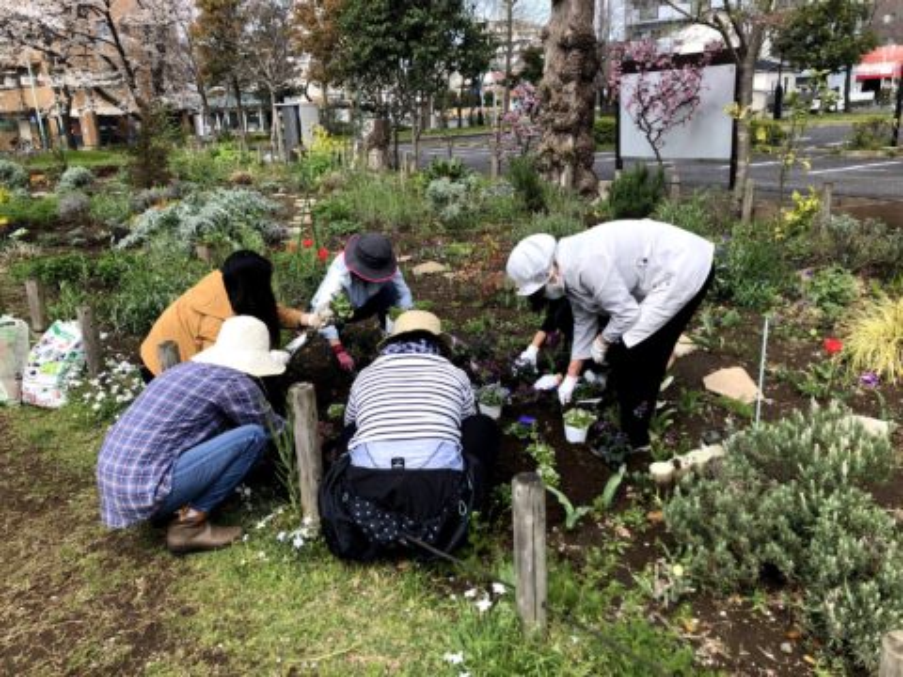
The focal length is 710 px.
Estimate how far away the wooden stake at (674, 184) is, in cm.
762.3
